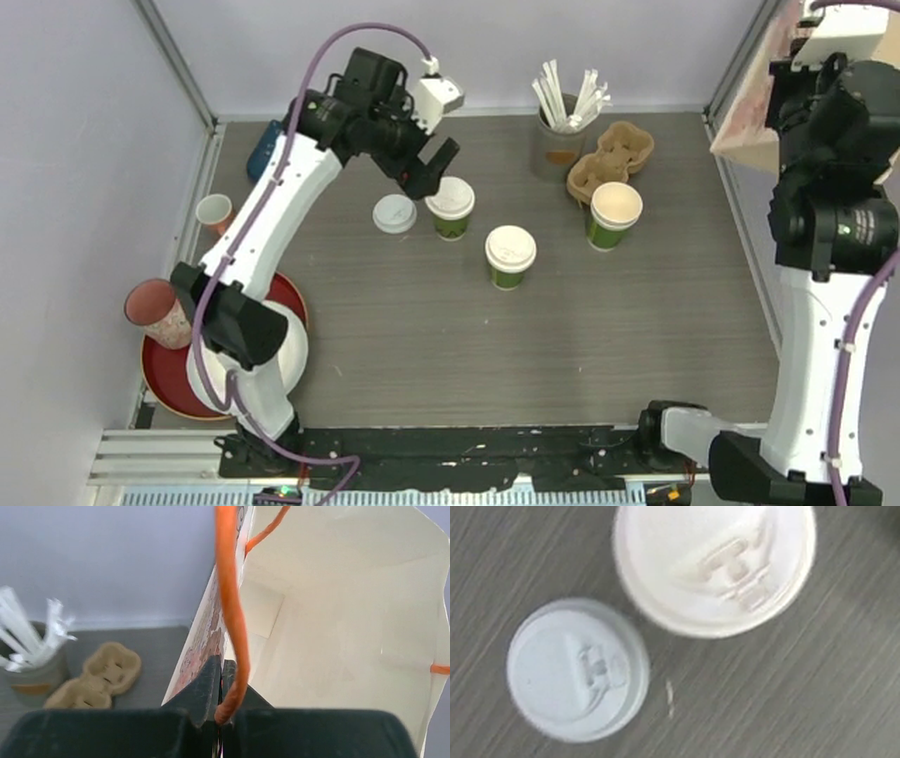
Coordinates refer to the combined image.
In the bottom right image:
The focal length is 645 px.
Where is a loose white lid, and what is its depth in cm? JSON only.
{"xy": [578, 668], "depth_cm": 39.6}
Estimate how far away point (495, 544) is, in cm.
40.3
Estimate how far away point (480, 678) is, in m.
0.415
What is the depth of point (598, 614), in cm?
39.2
